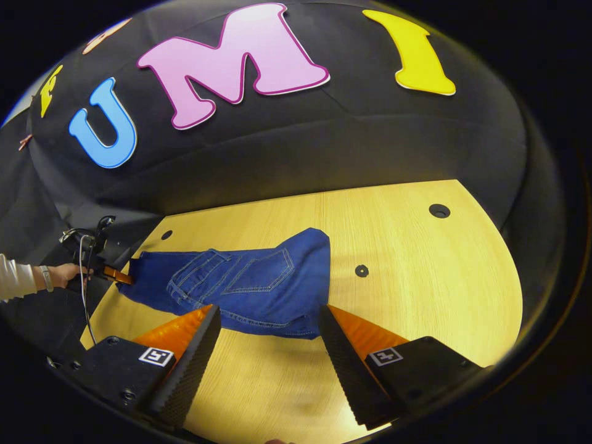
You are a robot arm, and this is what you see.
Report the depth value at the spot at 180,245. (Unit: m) 0.54
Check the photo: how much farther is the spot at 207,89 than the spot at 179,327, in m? 0.20
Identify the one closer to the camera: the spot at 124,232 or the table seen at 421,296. table seen at 421,296
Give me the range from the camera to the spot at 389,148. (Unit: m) 0.39
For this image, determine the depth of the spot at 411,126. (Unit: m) 0.34
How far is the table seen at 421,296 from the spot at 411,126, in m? 0.38
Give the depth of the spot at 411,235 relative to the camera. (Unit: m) 0.35
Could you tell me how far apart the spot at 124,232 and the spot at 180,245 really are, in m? 0.53
